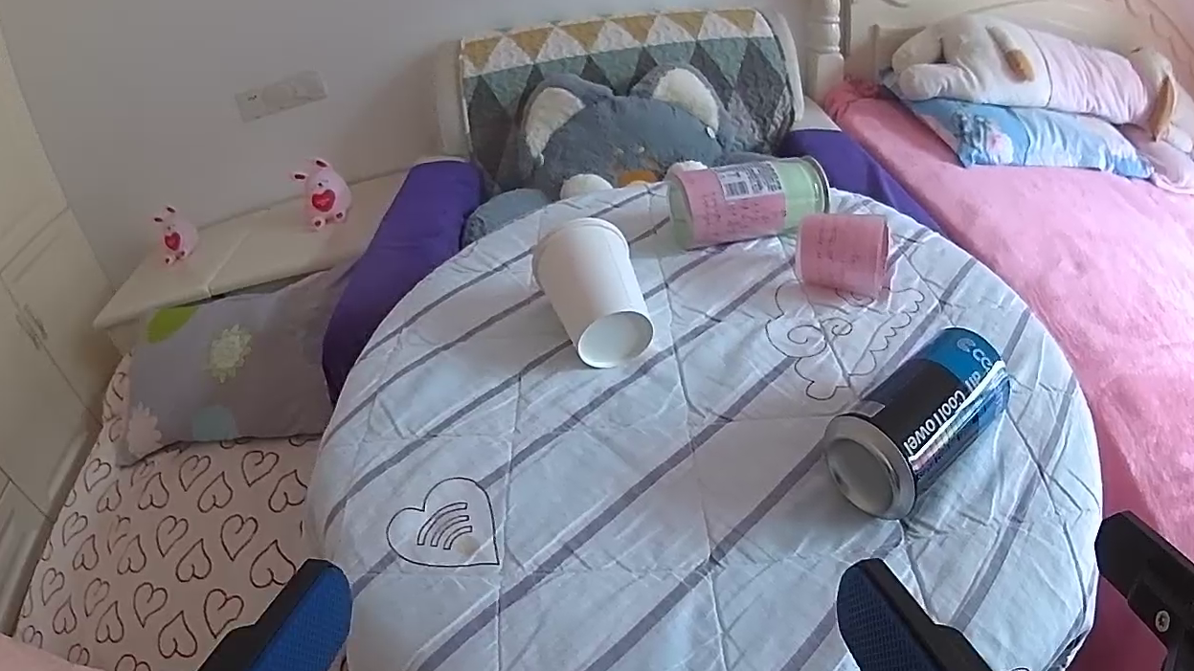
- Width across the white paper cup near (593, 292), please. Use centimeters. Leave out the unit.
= 6
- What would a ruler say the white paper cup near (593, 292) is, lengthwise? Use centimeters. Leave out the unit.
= 11
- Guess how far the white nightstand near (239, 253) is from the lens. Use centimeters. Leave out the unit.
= 125
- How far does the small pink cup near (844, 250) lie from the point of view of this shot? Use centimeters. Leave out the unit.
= 40
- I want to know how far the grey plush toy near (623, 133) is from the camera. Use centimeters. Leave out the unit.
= 98
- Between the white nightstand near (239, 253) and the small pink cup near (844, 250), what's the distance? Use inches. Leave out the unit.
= 54
